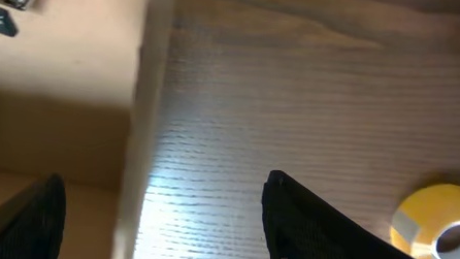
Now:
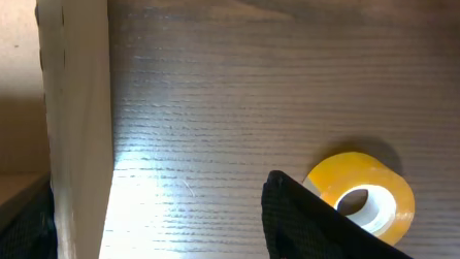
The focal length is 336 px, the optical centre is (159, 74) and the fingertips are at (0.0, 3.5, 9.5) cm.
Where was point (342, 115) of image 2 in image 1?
[437, 145]
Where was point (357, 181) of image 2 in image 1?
[457, 216]
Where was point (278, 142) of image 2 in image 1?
[367, 171]
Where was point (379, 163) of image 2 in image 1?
out of view
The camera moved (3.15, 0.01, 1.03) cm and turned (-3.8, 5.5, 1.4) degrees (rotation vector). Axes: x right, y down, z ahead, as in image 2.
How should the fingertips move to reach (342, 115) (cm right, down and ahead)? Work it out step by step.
Same point in image 1: (437, 145)
Lens distortion: small
With the camera's turn undone = (437, 145) rotated by (3.8, -5.5, -1.4) degrees = (385, 112)
Disparity in x = 385 - 342 = 43 px
Pixels from centre = 385 - 159 = 226 px
Depth = (focal length · move right - pixels from centre · move ahead) / disparity = (336 · 3.15 - 226 · 1.03) / 43 = (1058.4 - 232.78) / 43 = 825.62 / 43 = 19.2 cm
Right of the camera = (x - centre x) · depth / focal length = (342 - 159) · 19.2 / 336 = 10.5 cm
Down from the camera = (y - centre y) · depth / focal length = (115 - 74) · 19.2 / 336 = 2.3 cm
From the fingertips = (right, down, depth) - fingertips = (10.5, 2.3, 19.2) - (0.0, 3.5, 9.5) = (10.5, -1.2, 9.7) cm
Between the fingers? no
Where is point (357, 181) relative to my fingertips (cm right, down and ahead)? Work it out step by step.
Same point in image 1: (457, 216)
Lens distortion: small
With the camera's turn undone = (457, 216) rotated by (3.8, -5.5, -1.4) degrees = (401, 175)
Disparity in x = 401 - 357 = 44 px
Pixels from centre = 401 - 159 = 242 px
Depth = (focal length · move right - pixels from centre · move ahead) / disparity = (336 · 3.15 - 242 · 1.03) / 44 = (1058.4 - 249.26) / 44 = 809.14 / 44 = 18.4 cm
Right of the camera ≈ 11.0 cm
Down from the camera ≈ 5.9 cm
From the fingertips = (right, down, depth) - fingertips = (11.0, 5.9, 18.4) - (0.0, 3.5, 9.5) = (11.0, 2.4, 8.9) cm
Between the fingers? no
